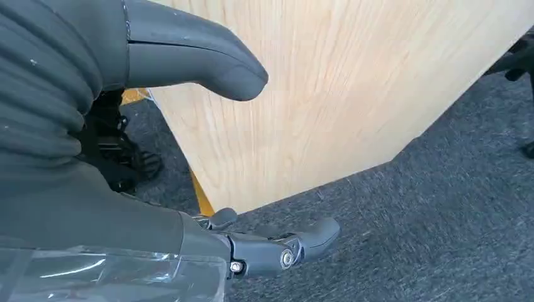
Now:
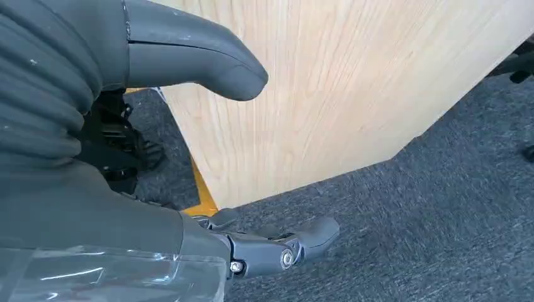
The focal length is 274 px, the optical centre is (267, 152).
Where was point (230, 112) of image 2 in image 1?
[226, 118]
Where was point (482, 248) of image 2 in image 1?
[486, 247]
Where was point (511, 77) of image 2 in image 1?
[506, 75]
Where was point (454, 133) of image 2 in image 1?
[453, 132]
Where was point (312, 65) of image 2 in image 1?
[308, 70]
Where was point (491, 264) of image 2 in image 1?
[497, 264]
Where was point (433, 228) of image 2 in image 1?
[436, 229]
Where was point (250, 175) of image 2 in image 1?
[249, 183]
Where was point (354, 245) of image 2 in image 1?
[358, 249]
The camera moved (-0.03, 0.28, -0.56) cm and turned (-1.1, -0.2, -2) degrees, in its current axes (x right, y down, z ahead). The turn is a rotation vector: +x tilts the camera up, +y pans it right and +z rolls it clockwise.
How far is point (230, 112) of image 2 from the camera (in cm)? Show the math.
Match in image 1: (226, 118)
Lens distortion: small
Corrected for the turn = (226, 118) rotated by (1.1, 0.2, 2) degrees = (228, 111)
Shift in x = 228 - 230 = -2 px, too small to triangulate
Depth by eye ~ 36.2 cm
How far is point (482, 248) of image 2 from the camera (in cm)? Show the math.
Match in image 1: (486, 247)
Lens distortion: small
Corrected for the turn = (486, 247) rotated by (1.1, 0.2, 2) degrees = (483, 249)
Shift in x = 483 - 482 = 1 px, too small to triangulate
Depth by eye ~ 77.8 cm
